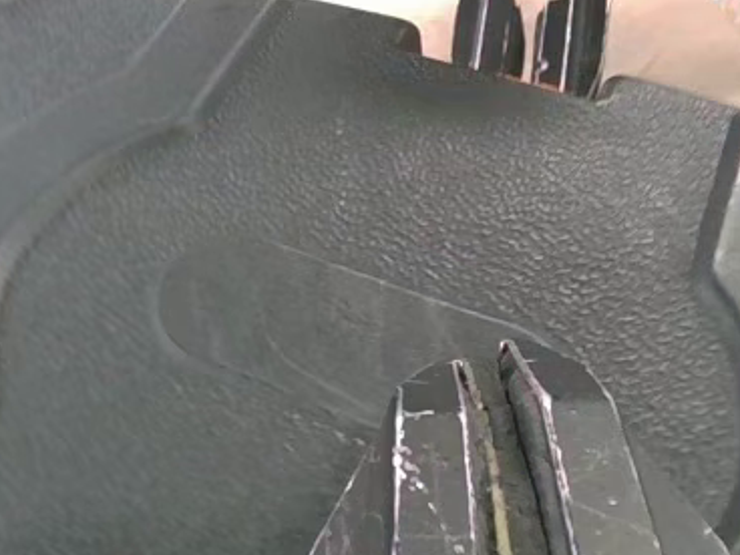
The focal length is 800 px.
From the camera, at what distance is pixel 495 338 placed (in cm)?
11.7

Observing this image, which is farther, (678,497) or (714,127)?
(714,127)

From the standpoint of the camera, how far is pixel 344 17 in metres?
0.165

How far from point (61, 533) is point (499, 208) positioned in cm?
8.2

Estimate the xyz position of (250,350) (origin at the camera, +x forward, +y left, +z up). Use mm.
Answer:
(117, 17, -11)

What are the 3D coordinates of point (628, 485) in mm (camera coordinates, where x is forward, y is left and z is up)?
(66, -22, -18)

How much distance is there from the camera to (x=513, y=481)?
0.075 m

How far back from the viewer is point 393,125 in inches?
5.76

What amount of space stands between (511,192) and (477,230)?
1.0 centimetres

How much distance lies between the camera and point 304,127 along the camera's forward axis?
0.481ft

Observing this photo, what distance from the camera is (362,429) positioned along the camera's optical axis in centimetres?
10.8

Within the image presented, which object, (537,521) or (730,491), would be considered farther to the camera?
(730,491)

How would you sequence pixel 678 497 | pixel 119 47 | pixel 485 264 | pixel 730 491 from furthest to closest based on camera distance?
pixel 119 47 > pixel 485 264 > pixel 730 491 > pixel 678 497

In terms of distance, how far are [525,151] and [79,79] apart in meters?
0.086

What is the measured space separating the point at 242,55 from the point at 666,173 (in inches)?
3.28

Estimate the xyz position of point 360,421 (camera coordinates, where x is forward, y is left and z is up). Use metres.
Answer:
(0.109, 0.001, -0.020)

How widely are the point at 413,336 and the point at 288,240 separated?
0.091ft

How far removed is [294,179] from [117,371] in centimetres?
4.4

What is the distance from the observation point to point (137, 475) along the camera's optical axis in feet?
0.349

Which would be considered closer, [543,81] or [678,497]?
[678,497]

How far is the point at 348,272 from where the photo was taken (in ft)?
0.414

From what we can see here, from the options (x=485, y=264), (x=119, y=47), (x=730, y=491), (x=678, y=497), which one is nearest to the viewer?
(x=678, y=497)

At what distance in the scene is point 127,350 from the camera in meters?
0.119
